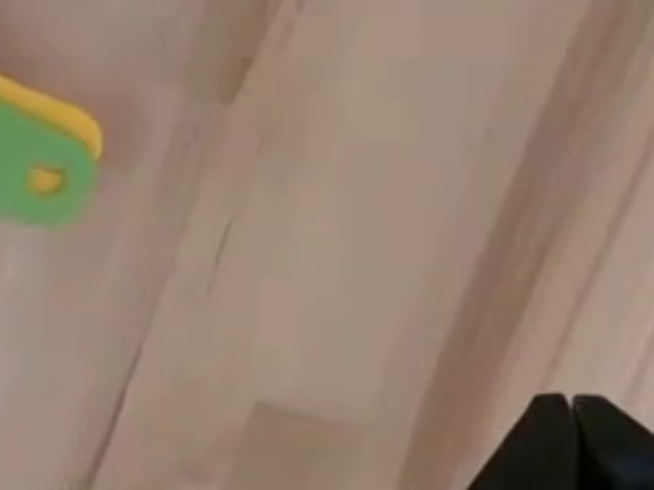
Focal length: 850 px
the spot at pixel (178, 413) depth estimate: 0.346 m
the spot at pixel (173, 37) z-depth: 0.318 m
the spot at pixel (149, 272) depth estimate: 0.334 m
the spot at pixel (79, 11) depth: 0.314 m
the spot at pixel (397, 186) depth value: 0.336 m
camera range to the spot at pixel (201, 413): 0.347 m
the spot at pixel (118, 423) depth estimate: 0.344 m
